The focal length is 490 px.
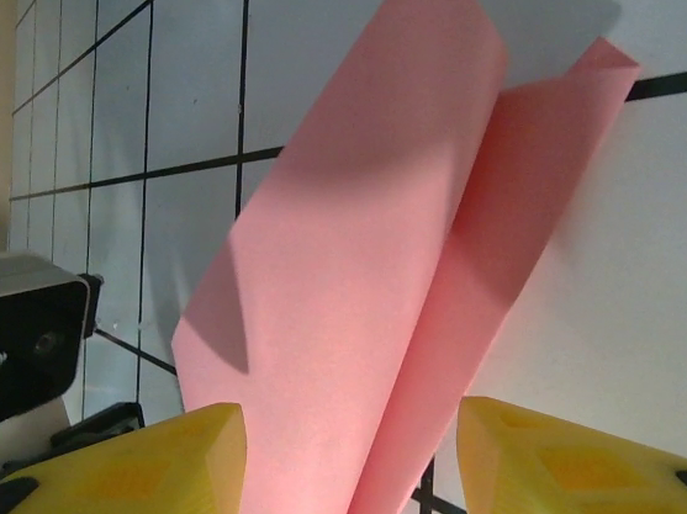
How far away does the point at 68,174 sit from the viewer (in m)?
0.385

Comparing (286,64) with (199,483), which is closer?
(199,483)

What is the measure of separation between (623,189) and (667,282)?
0.020 metres

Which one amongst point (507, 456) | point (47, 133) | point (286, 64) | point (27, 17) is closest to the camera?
point (507, 456)

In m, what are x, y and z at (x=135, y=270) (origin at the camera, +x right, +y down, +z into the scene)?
(-0.121, 0.008, 0.280)

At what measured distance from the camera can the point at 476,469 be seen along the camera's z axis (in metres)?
0.082

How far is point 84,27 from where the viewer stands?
0.360 metres

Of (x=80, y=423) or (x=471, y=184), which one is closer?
(x=471, y=184)

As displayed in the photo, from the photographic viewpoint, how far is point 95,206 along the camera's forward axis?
1.093 feet

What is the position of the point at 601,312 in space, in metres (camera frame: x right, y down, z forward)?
(0.053, 0.011, 0.100)

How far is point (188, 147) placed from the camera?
0.234 m

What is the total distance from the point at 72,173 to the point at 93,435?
26.8cm

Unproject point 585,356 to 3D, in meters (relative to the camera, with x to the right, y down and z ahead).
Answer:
(0.051, 0.021, 0.102)

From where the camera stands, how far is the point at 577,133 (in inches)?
3.99

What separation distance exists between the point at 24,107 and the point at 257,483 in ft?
1.825

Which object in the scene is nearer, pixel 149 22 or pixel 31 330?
pixel 31 330

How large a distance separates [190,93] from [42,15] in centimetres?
35.3

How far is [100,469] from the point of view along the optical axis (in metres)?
0.069

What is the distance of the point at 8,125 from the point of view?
2.027 ft

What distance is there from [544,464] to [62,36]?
19.06 inches

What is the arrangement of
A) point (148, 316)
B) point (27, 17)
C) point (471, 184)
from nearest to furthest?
point (471, 184), point (148, 316), point (27, 17)

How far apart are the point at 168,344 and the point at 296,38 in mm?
161

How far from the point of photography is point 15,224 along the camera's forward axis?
0.538 meters
